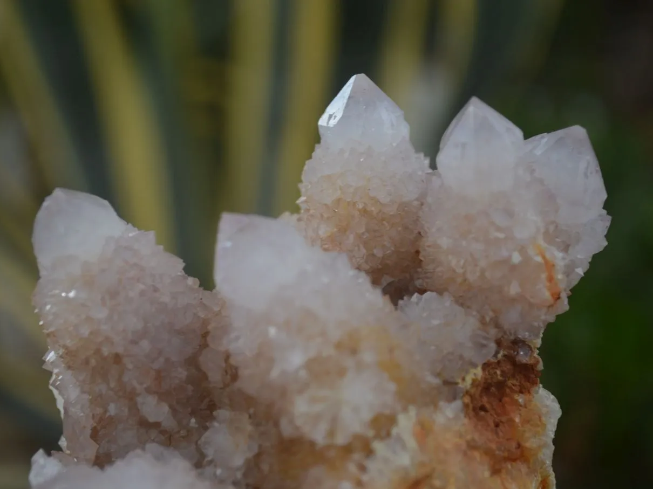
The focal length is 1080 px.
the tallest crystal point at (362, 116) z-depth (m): 0.151
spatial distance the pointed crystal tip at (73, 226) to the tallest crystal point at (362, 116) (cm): 4.3
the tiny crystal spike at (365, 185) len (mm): 29
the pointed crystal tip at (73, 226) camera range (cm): 14.4
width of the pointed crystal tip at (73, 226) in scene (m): 0.012
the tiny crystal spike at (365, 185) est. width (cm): 1.7
